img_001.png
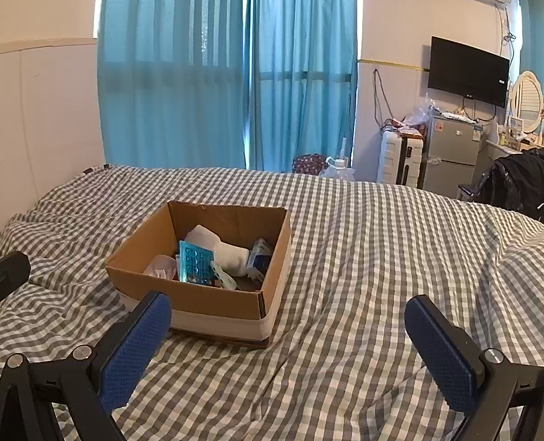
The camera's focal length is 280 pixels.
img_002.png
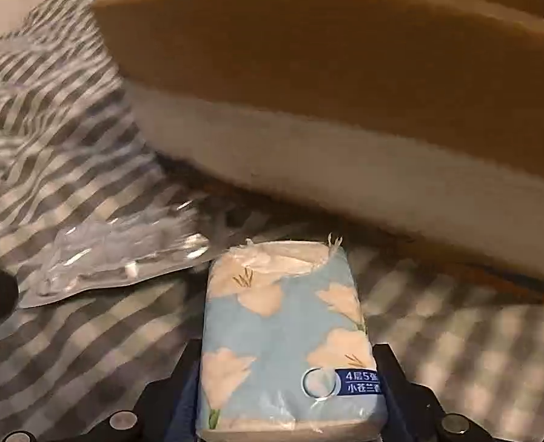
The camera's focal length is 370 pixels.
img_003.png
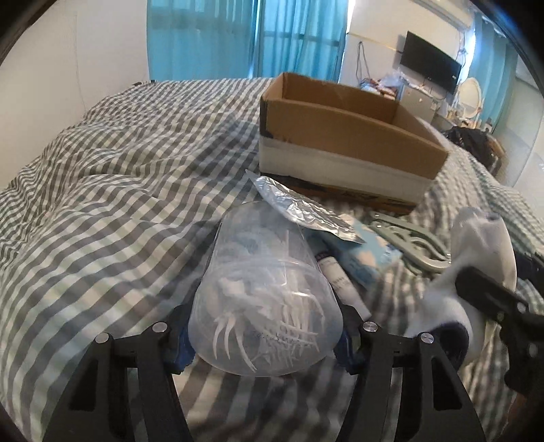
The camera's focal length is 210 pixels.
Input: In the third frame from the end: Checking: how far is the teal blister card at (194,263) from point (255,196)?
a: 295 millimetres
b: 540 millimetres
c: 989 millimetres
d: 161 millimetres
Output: a
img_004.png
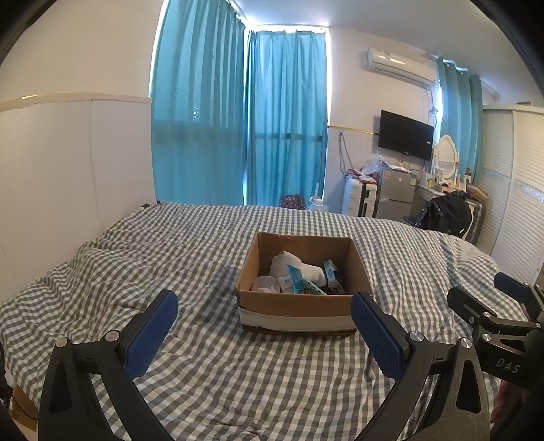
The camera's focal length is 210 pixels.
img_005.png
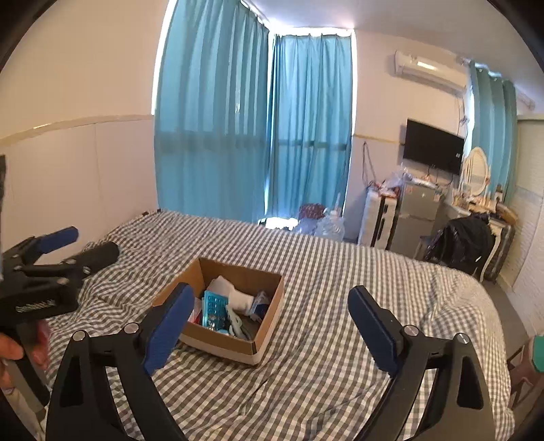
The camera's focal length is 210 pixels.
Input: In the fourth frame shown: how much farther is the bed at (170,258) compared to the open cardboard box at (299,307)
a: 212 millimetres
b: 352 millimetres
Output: a
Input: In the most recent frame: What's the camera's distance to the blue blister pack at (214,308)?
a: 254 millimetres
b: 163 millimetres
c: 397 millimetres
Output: c
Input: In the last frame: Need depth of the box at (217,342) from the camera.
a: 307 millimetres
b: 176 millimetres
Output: a
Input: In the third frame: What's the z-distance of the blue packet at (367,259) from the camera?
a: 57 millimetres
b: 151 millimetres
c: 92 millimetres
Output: b
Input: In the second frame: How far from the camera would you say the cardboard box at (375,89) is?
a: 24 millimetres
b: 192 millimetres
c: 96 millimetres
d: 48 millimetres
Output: c
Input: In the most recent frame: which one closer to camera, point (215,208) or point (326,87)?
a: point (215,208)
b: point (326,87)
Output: a
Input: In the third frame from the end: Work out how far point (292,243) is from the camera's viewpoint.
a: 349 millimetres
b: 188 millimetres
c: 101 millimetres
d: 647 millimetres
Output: c
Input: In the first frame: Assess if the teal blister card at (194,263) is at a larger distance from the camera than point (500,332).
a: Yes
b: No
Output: a
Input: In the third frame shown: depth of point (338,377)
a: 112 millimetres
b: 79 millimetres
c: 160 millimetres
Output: a
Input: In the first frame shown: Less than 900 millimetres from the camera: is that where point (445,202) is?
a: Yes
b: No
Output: a
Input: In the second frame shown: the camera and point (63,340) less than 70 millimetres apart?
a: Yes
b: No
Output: b
